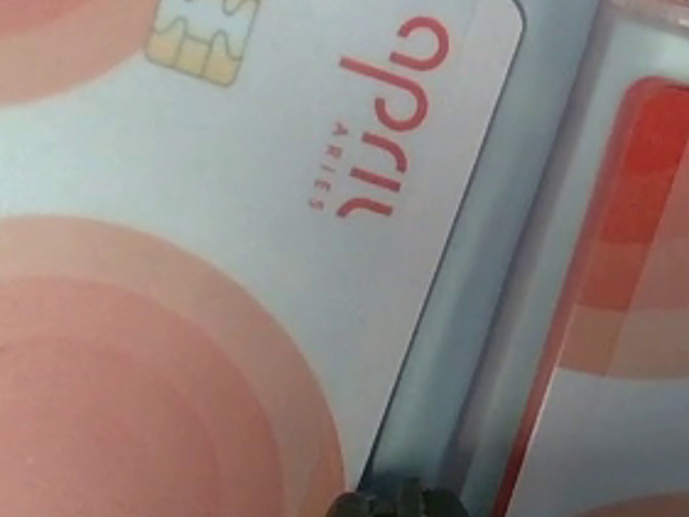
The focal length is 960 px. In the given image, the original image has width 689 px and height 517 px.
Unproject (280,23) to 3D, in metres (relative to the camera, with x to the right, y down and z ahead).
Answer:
(-0.006, -0.021, 0.085)

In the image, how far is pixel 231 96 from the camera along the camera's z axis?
3.40 inches

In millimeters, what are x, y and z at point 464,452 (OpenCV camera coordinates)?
(12, 19, 93)

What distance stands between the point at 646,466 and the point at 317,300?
3.4 cm

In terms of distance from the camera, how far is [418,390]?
3.57 inches

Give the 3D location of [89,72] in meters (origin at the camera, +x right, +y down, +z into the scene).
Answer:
(-0.023, -0.017, 0.087)

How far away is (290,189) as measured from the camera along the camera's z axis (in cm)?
8.8

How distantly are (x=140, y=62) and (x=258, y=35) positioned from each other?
0.011 m

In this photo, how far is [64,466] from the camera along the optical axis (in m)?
0.095

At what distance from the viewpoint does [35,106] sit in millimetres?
88

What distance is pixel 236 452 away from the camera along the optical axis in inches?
3.65

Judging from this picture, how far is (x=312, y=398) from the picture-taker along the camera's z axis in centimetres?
9.1

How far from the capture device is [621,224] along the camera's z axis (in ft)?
0.281

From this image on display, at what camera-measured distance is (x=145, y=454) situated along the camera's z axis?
94 millimetres

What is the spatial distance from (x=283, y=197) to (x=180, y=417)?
0.023 m

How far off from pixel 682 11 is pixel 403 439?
0.048 meters

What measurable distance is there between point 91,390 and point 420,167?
38 mm
